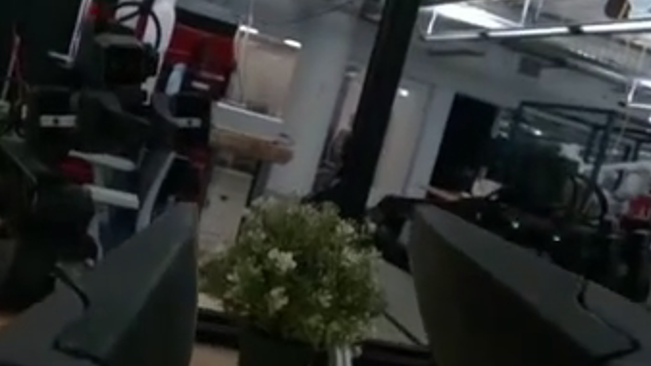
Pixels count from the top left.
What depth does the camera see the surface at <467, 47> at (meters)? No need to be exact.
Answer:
Around 5.48 m.
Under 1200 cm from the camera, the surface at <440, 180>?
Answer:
yes
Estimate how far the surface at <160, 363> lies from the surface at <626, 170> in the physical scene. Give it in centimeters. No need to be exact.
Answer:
Roughly 571 cm.
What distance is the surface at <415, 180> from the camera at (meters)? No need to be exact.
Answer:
Looks like 5.45 m.
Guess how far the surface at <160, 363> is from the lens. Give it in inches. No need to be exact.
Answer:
3 in or so.
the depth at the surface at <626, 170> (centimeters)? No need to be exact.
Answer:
The camera is 526 cm from the surface at <626, 170>.
